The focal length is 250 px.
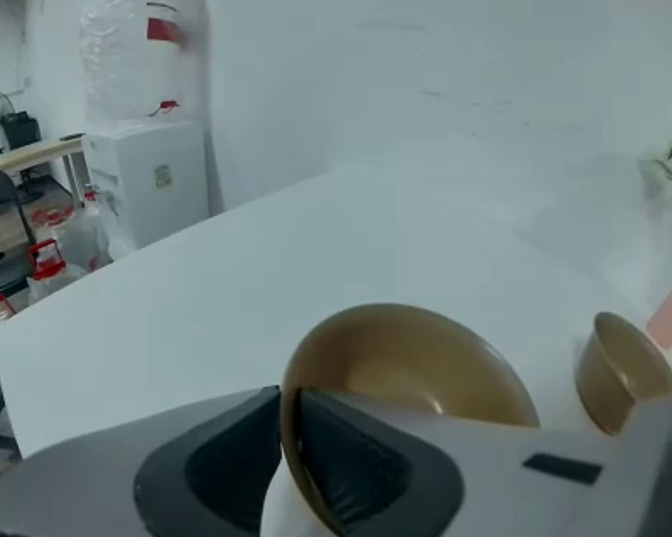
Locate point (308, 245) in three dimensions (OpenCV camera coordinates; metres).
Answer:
(-0.031, -0.025, 0.281)

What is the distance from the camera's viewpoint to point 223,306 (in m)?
0.19

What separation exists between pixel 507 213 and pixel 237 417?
0.53m

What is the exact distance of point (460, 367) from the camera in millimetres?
139

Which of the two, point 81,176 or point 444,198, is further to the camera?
point 81,176

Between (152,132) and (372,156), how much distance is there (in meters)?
0.55

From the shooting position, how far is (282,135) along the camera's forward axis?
0.56 meters

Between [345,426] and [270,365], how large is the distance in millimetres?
95

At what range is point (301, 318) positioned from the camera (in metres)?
0.20

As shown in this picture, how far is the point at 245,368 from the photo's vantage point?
153mm

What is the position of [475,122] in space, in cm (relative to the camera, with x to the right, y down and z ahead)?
(24.9, -24.6, 38.9)

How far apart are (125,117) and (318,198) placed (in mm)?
604

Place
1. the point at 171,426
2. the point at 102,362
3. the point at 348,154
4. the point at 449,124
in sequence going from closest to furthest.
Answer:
1. the point at 171,426
2. the point at 102,362
3. the point at 449,124
4. the point at 348,154

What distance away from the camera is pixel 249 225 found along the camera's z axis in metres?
0.30

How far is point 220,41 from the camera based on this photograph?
48.4 centimetres

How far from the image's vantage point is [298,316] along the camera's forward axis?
19.8 centimetres

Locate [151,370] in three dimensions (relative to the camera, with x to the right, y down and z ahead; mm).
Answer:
(-117, 69, 132)

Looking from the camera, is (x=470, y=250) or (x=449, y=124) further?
(x=449, y=124)

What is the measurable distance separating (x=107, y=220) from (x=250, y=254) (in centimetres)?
75.0

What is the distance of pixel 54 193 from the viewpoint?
170.8 centimetres

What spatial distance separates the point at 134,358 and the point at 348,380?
142 millimetres

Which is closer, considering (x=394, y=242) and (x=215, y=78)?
(x=394, y=242)

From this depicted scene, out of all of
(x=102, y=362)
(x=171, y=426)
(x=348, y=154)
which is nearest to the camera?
(x=171, y=426)
